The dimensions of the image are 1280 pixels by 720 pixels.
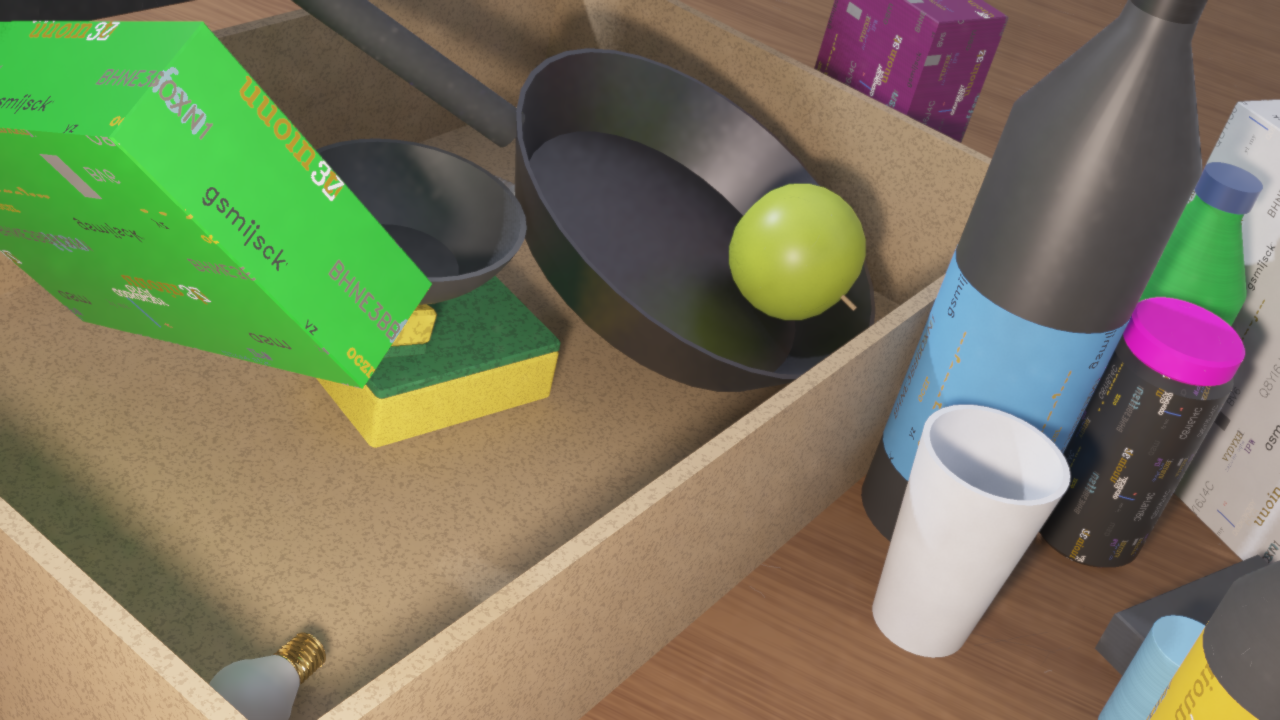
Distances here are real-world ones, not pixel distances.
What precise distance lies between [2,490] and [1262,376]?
25.20 inches

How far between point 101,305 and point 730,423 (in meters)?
0.34

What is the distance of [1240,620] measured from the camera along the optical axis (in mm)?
531

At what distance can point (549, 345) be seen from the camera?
763mm

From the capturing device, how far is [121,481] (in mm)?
674

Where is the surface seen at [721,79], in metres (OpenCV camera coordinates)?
(0.054, -0.187, 0.963)

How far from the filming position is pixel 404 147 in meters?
0.75

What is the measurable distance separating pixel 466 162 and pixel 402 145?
0.112ft

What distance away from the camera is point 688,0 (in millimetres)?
1293

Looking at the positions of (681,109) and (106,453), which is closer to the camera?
(106,453)

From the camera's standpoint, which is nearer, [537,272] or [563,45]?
[537,272]

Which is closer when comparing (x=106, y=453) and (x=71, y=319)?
(x=106, y=453)

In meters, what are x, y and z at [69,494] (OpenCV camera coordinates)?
(-0.261, 0.062, 0.660)

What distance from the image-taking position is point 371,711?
45.5cm

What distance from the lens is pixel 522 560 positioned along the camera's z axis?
68.6 centimetres

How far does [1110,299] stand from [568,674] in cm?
29.5

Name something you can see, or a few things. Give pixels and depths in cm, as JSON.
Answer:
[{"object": "pan", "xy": [633, 201], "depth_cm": 83.9}, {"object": "sponge", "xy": [456, 369], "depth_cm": 73.0}]

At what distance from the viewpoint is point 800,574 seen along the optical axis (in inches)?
28.45
